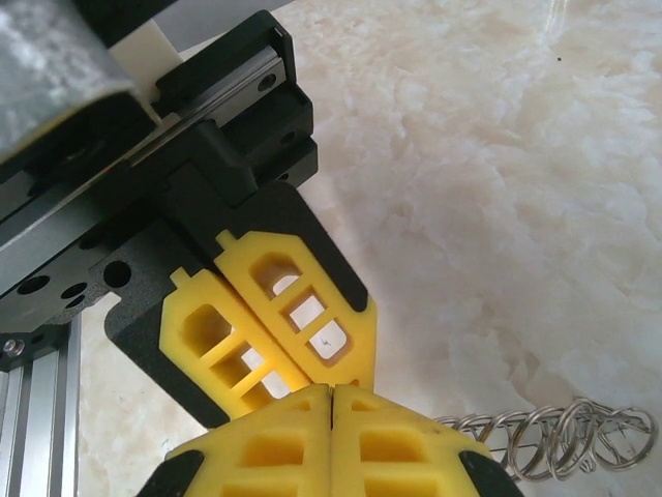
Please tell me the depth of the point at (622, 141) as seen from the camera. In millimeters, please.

About 284 millimeters.

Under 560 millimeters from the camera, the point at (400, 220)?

Yes.

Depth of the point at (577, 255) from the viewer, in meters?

About 0.250 meters.

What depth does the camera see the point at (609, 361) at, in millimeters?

About 215 millimeters.

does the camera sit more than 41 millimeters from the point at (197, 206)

Yes.

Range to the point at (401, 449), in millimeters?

About 72 millimeters.

